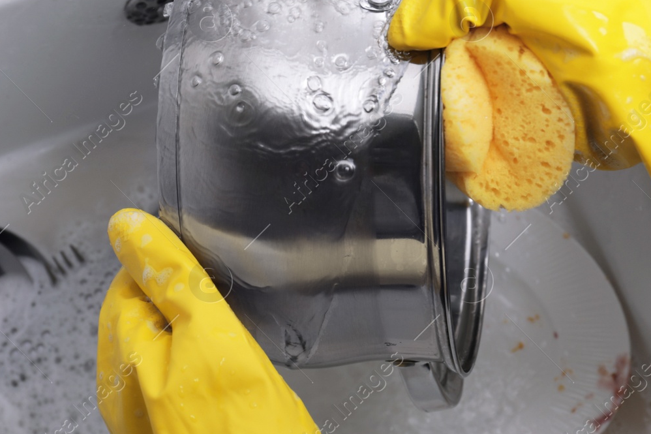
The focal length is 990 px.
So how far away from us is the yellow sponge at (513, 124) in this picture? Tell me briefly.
Around 0.41 m.

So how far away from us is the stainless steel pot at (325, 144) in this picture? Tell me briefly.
Around 0.39 m.

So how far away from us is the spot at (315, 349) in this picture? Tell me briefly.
Around 0.44 m.

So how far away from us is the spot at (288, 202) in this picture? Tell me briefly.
Around 0.40 m.

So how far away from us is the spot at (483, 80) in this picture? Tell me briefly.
Around 0.41 m.

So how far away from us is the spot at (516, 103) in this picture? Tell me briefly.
Around 0.41 m.

